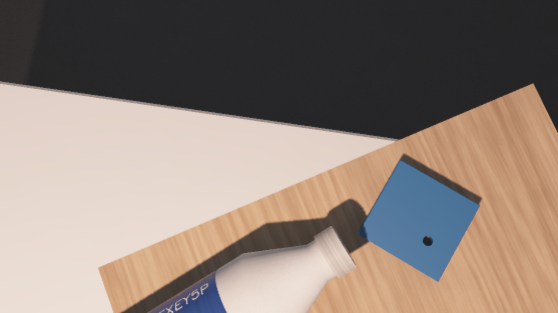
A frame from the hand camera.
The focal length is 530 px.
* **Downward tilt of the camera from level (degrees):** 81
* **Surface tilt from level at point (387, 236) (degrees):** 0
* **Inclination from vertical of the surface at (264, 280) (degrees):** 59
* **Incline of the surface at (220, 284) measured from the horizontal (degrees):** 45
